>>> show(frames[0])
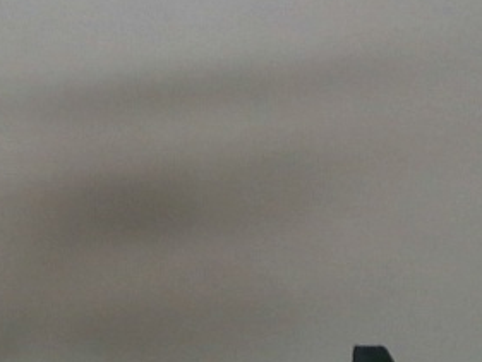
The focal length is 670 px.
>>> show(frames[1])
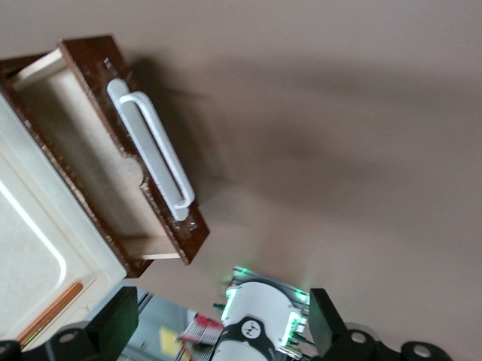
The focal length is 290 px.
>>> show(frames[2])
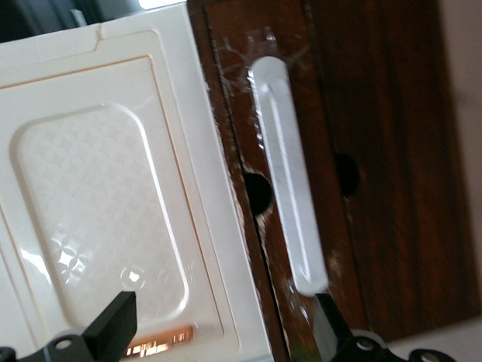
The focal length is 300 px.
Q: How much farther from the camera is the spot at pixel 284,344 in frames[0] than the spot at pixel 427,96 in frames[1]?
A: 24.5 cm
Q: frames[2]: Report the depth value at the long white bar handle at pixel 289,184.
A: around 24.7 cm
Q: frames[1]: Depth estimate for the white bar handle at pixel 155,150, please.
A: around 39.8 cm
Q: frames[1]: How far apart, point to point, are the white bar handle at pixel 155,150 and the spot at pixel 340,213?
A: around 33.0 cm
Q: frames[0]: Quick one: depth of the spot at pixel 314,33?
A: around 50.5 cm
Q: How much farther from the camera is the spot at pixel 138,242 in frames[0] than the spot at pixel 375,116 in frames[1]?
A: 16.2 cm
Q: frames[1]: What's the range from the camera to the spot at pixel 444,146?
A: around 39.5 cm
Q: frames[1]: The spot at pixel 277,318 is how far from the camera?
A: around 64.8 cm
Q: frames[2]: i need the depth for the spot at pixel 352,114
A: around 25.7 cm
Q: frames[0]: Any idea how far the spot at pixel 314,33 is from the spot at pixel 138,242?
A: around 22.7 cm
